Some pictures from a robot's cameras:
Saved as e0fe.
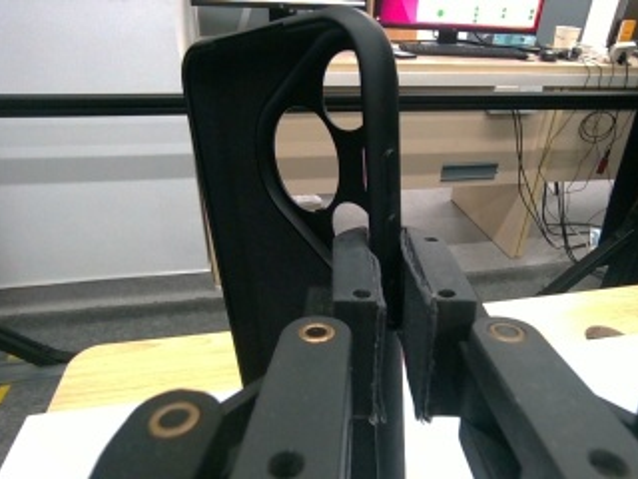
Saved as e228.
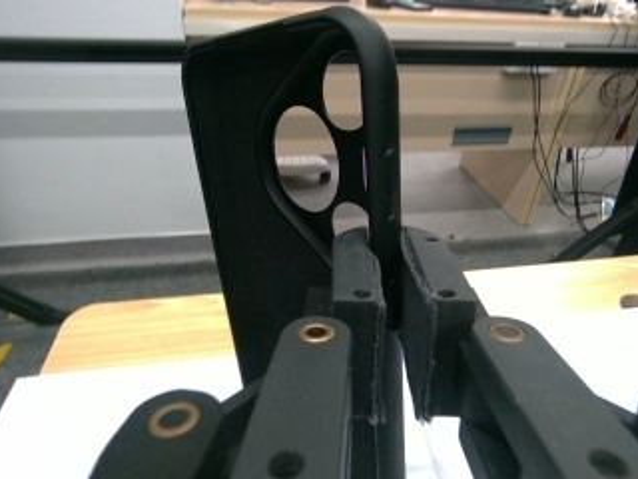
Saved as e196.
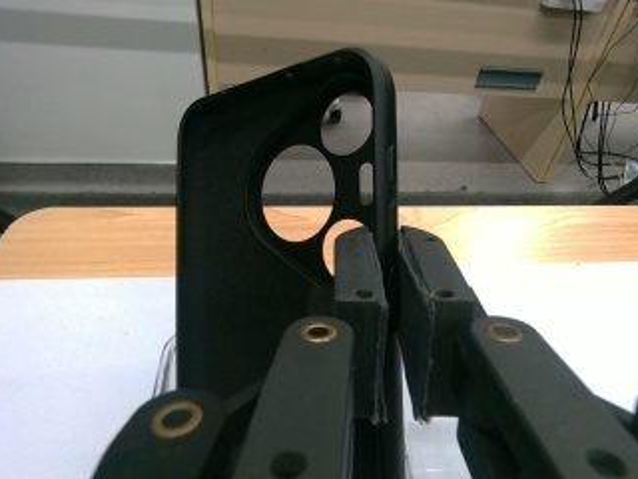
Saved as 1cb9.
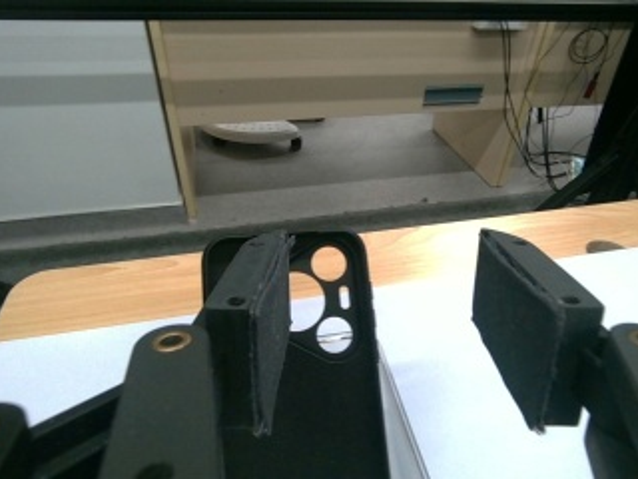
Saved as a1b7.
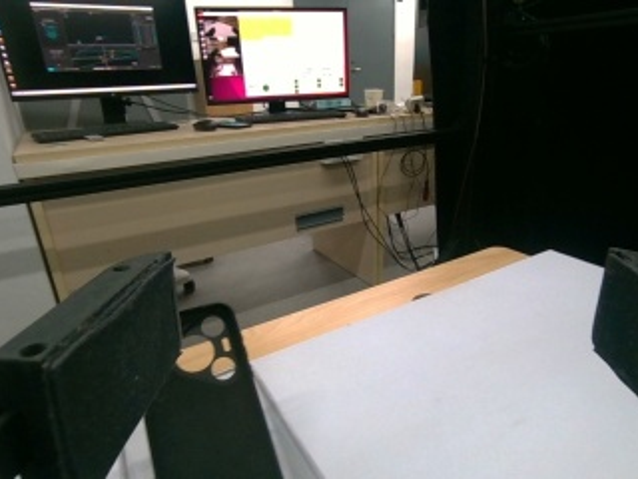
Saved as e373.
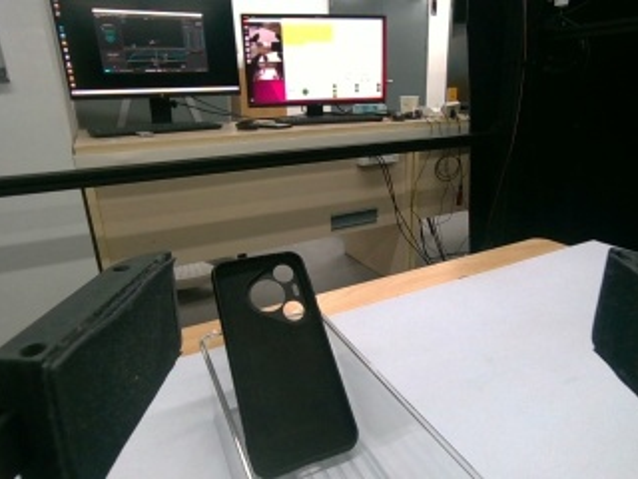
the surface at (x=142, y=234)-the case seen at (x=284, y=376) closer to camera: the case seen at (x=284, y=376)
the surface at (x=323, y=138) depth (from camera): 1.5 meters
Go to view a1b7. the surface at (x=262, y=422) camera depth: 0.3 meters
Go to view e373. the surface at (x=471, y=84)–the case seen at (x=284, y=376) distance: 1.4 meters
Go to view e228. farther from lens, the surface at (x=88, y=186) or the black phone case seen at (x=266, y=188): the surface at (x=88, y=186)
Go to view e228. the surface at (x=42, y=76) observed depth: 1.1 meters
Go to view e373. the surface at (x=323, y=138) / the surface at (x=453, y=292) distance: 1.1 meters
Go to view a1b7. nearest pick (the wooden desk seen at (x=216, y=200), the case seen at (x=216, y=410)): the case
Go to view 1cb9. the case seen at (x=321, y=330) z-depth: 0.2 meters
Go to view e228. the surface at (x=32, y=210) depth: 1.3 meters
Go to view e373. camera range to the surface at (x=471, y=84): 1.5 meters
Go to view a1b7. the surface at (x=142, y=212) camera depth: 1.4 meters
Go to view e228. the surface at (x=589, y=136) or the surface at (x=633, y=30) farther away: the surface at (x=589, y=136)
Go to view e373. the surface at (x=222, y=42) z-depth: 1.7 meters
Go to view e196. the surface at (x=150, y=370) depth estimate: 0.2 meters
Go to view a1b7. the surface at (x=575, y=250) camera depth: 1.5 meters
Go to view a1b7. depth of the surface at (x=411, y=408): 0.4 meters
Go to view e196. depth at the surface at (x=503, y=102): 1.8 meters
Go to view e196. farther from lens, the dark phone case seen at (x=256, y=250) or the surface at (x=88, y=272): the surface at (x=88, y=272)
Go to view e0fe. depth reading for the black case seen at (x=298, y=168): 1.4 meters
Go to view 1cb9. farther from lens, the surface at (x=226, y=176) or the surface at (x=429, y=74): the surface at (x=226, y=176)
